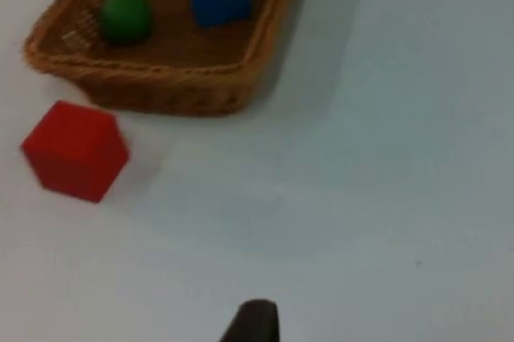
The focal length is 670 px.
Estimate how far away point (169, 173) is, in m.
0.504
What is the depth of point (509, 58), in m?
0.565
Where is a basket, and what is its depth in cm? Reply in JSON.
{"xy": [191, 70], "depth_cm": 47.9}
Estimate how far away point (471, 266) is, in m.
0.439
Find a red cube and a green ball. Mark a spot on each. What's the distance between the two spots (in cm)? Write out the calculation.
Red cube: pixel (76, 152), depth: about 45.8 cm
Green ball: pixel (125, 14), depth: about 55.5 cm
Gap across the image: about 11.6 cm
Depth gap = 55.5 - 45.8 = 9.7 cm
Distance = sqrt(gap across the image^2 + depth gap^2) = sqrt(11.6^2 + 9.7^2) = 15.1 cm
